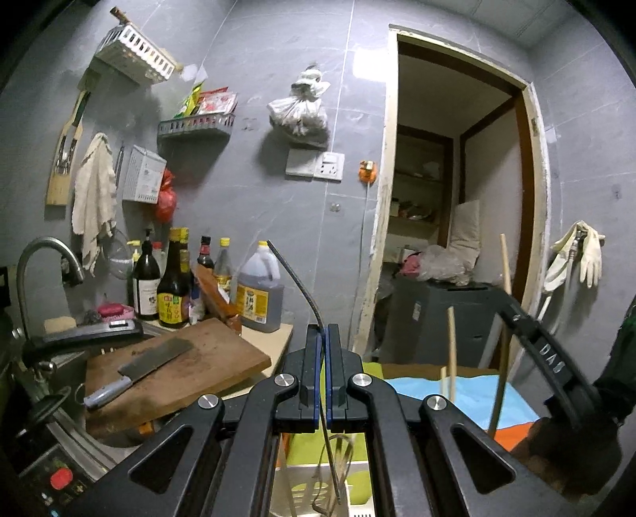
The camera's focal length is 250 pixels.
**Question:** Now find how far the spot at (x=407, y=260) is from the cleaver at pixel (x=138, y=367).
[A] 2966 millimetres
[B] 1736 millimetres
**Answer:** [B]

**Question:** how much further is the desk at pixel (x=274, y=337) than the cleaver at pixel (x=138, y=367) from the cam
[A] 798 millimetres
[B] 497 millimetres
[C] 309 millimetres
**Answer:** [C]

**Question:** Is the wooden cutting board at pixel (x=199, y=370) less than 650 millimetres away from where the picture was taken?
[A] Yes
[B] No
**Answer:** [A]

